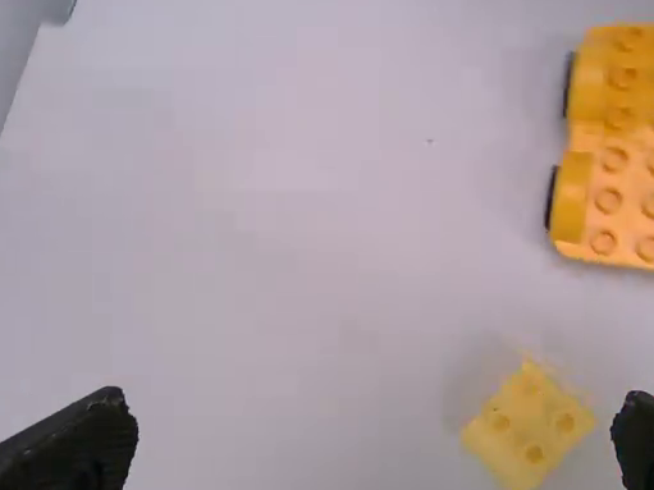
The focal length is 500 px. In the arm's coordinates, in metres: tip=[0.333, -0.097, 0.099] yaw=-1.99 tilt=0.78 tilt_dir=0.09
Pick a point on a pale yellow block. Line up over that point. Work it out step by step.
Pale yellow block: pixel (529, 426)
Going straight down, the gripper lands at: (506, 375)
Error right in the picture ≈ 0.011 m
Error up in the picture ≈ -0.017 m
Picture right, in the arm's axes = (cos(yaw), sin(yaw)) = (cos(-1.99), sin(-1.99)) = (-0.407, -0.913)
Picture up, in the arm's axes = (-sin(yaw), cos(yaw)) = (0.913, -0.407)
Move = error right · picture right + error up · picture up = 0.011 · (-0.407, -0.913) + (-0.017) · (0.913, -0.407) = (-0.020, -0.003) m
Target = tip + move = (0.333, -0.097) + (-0.020, -0.003) = (0.313, -0.100) m
Distance to move = √((-0.020)² + (-0.003)²) = 0.02022 m
Lined up before the move (within 0.02 m)? 0.02022 ≥ 0.02, so no
